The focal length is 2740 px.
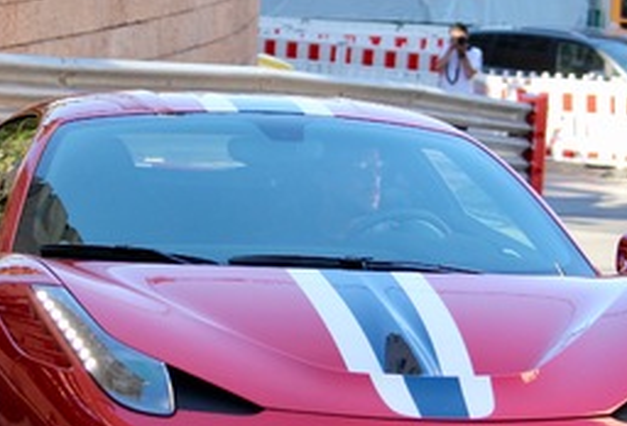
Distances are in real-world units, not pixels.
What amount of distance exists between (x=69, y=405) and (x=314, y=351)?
0.53 m

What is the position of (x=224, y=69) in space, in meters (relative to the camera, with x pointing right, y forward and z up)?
(-0.60, 18.54, 0.96)

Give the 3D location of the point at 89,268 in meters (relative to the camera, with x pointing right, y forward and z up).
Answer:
(-0.51, 6.28, -0.13)

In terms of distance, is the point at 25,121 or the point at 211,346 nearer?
the point at 211,346

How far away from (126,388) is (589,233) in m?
14.0

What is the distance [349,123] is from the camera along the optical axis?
7250mm

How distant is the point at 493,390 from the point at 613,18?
3898 centimetres

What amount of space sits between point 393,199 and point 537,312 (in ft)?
2.63

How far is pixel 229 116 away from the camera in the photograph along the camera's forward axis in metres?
7.16

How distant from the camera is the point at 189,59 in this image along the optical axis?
2767cm

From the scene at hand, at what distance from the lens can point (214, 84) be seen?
63.1 feet

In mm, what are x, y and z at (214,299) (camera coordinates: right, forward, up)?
(-217, 6006, -190)

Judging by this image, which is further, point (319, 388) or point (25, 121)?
point (25, 121)

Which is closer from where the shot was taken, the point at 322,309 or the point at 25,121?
the point at 322,309

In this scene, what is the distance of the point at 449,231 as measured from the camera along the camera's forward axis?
6.84m

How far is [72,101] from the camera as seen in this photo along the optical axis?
7.39 metres

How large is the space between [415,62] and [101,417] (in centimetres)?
3379

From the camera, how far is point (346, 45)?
40.5 meters

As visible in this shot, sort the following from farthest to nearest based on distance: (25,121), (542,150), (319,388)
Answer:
(542,150)
(25,121)
(319,388)

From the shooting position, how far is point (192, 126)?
7.09 m

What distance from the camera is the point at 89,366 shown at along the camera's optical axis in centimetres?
572

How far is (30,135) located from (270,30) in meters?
37.5

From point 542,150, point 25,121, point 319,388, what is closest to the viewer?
point 319,388
